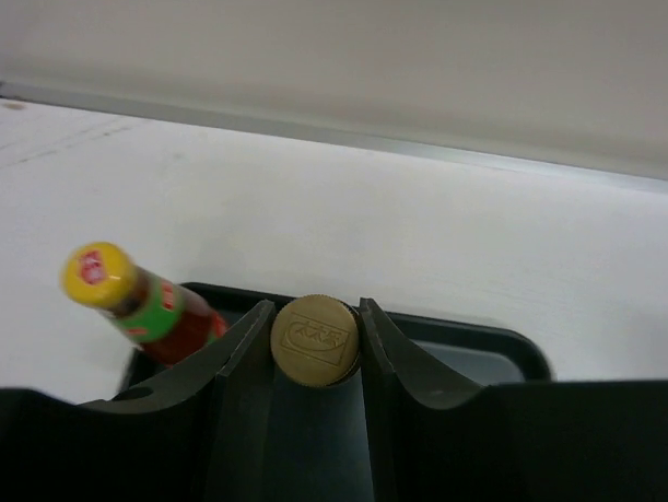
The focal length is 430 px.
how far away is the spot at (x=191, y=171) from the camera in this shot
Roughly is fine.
About 47 cm.
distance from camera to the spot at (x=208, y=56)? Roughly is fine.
About 43 cm.
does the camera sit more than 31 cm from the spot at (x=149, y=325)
No.
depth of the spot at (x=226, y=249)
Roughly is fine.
About 43 cm.
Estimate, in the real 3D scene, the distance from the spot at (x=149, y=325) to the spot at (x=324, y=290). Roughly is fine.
About 18 cm.
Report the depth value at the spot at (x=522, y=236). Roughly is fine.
About 41 cm.
